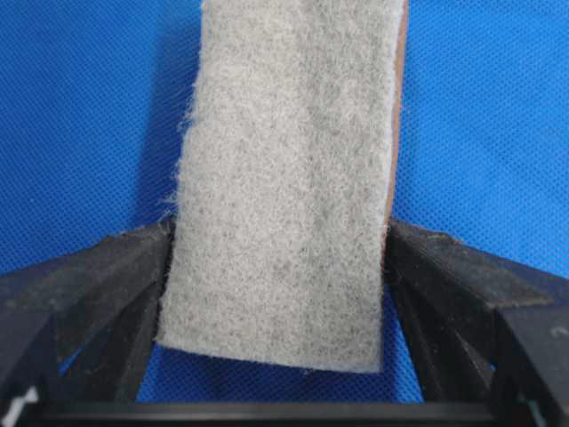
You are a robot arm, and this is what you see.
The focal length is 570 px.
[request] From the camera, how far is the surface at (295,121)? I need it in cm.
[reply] The surface at (295,121) is at a depth of 13.7cm.
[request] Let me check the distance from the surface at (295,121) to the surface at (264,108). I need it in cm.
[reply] The distance from the surface at (295,121) to the surface at (264,108) is 0.8cm.
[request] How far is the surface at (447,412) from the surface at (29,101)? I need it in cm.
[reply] Going straight from the surface at (447,412) to the surface at (29,101) covers 15.7cm.
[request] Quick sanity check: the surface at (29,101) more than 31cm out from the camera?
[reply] No
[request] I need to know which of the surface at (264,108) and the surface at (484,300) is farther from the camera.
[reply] Between the surface at (264,108) and the surface at (484,300), the one lying at greater depth is the surface at (264,108).
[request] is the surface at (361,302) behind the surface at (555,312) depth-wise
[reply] Yes
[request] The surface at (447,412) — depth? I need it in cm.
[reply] Looking through the camera, the surface at (447,412) is about 8.8cm away.
